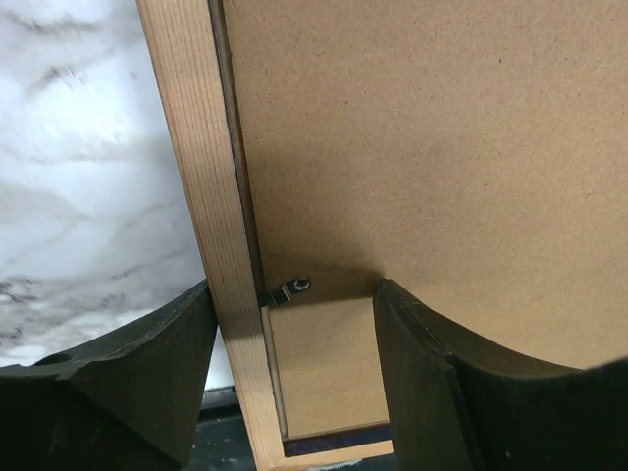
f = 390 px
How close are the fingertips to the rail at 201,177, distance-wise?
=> 6.1 centimeters
